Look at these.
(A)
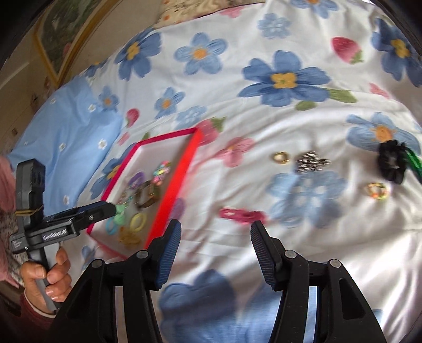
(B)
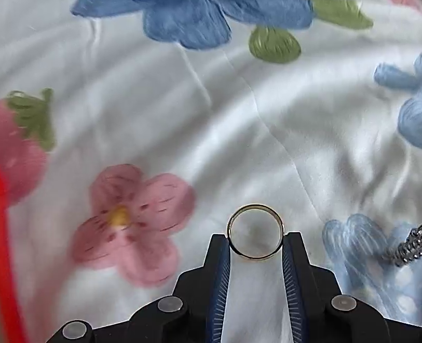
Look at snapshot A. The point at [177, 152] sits 35 centimetres from the camera.
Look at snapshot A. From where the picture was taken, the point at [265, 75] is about 41 centimetres away.
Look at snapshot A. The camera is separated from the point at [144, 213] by 27 centimetres.
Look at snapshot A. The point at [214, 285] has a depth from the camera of 15 centimetres.
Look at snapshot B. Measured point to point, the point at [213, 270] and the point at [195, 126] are 13 centimetres apart.
